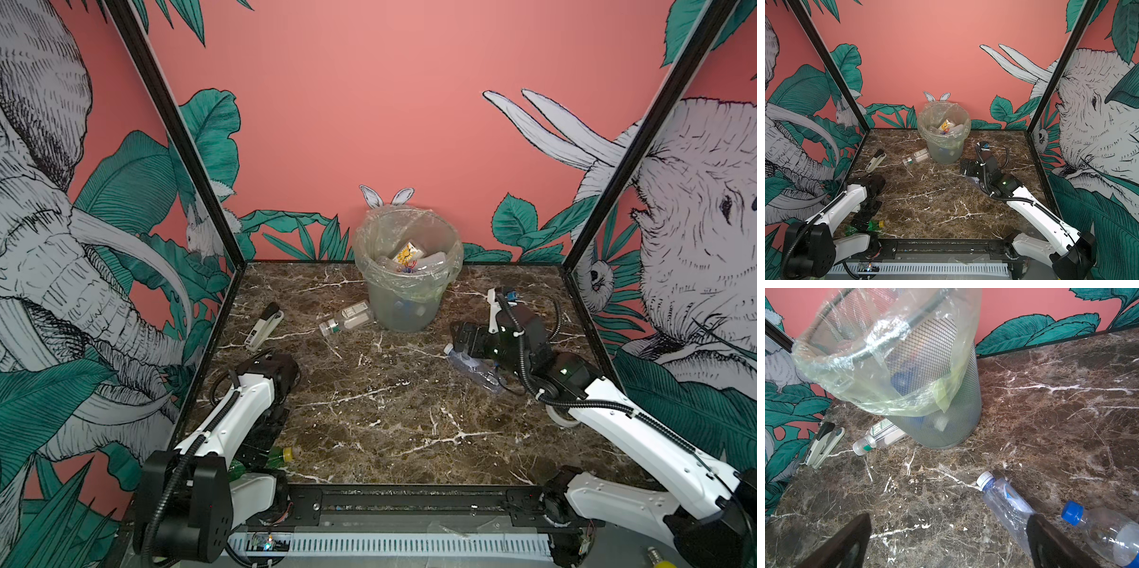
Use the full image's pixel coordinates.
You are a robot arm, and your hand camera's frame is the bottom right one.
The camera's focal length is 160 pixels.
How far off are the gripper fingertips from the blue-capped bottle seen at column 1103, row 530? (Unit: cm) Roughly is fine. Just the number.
25

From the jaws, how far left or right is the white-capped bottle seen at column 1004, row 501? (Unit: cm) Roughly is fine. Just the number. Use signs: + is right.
10

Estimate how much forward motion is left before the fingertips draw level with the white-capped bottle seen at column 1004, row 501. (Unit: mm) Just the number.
121

